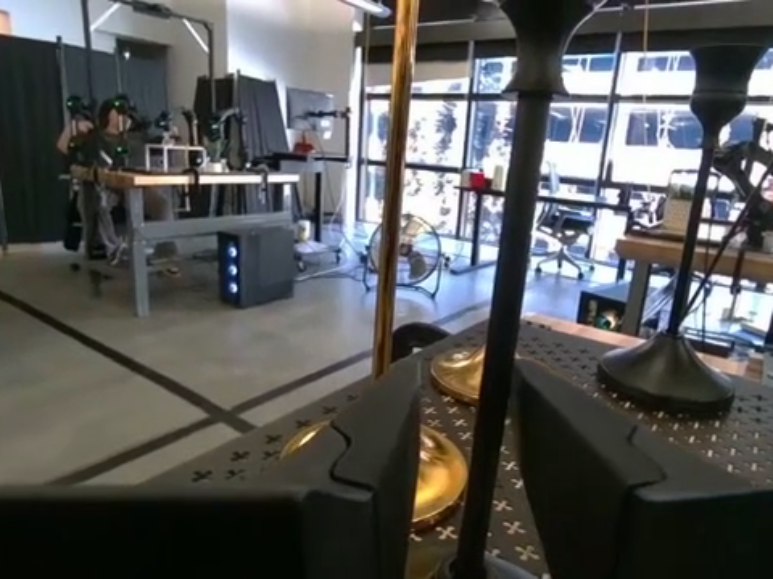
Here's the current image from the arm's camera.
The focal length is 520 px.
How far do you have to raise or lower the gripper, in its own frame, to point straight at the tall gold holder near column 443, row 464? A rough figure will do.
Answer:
Aligning the fingers with the tall gold holder near column 443, row 464, as seen in the wrist camera, takes a vertical move of 7 centimeters down.
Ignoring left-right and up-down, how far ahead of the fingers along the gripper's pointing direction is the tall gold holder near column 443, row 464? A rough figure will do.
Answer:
Moving straight along its axis, the tool tip reaches the level of the tall gold holder near column 443, row 464 after 6 centimeters.
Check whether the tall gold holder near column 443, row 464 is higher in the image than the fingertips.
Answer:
No.
